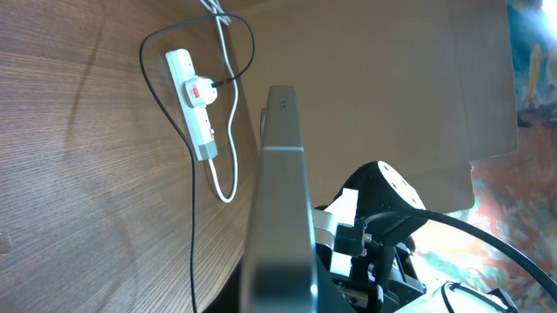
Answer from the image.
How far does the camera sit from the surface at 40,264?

The camera is 0.232 m from the surface at 40,264.

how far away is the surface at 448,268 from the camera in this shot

I'd say 2.441 m.

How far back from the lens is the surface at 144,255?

Somewhere near 0.348 m.

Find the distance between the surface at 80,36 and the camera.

Approximately 0.315 m.

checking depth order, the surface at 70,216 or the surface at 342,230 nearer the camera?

The surface at 342,230, it seems.

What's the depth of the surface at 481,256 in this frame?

It's about 2.387 m away.

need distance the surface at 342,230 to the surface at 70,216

It's about 0.255 m.

